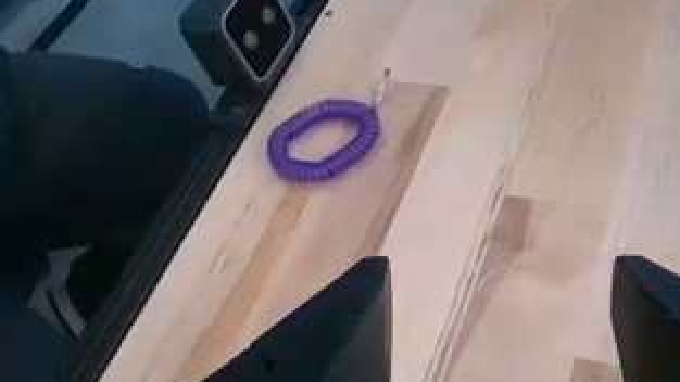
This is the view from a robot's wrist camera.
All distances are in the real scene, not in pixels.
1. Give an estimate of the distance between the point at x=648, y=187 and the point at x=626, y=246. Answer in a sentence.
Taking depth into account, the point at x=648, y=187 and the point at x=626, y=246 are 29 millimetres apart.
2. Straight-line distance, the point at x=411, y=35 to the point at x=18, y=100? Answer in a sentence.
A string stretched from the point at x=411, y=35 to the point at x=18, y=100 would measure 550 millimetres.
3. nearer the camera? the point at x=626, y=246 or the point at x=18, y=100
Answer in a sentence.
From the camera's viewpoint, the closer of the point at x=626, y=246 and the point at x=18, y=100 is the point at x=626, y=246.
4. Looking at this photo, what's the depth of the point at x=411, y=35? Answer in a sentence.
From where the picture was taken, the point at x=411, y=35 is about 369 millimetres away.
